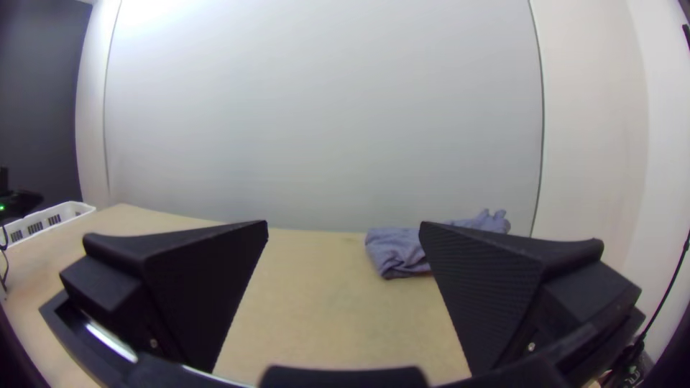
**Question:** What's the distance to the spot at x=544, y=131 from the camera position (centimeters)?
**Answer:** 60.2

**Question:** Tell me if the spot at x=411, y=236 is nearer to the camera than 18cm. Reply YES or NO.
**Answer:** NO

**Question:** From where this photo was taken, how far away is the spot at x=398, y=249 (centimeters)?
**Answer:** 39.1

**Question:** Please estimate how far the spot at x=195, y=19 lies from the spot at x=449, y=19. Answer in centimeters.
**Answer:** 86.5

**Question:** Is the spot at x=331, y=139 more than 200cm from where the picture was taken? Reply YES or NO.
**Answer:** NO

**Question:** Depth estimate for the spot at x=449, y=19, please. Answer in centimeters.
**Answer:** 58.8

